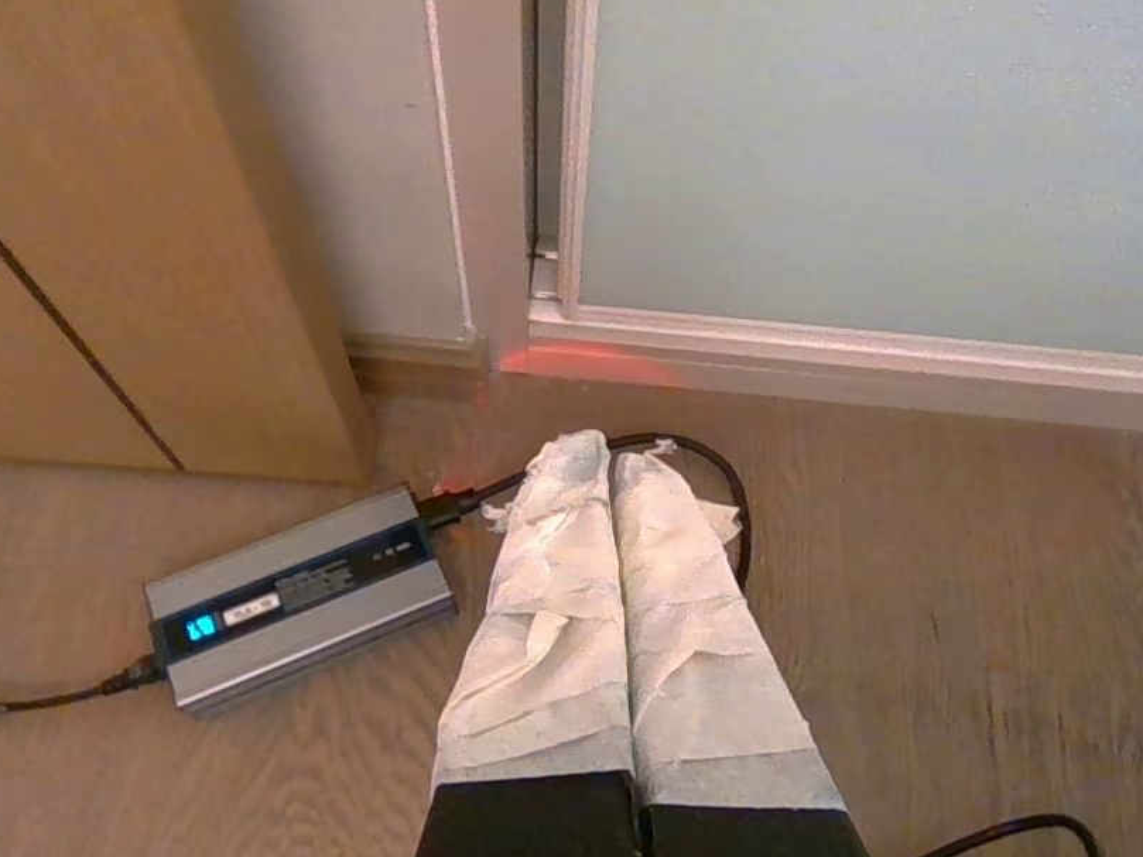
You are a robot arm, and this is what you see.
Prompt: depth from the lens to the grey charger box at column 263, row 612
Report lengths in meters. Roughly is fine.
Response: 0.66

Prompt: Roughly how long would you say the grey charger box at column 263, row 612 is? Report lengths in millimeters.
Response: 210

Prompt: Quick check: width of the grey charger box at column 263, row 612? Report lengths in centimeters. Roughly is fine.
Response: 10

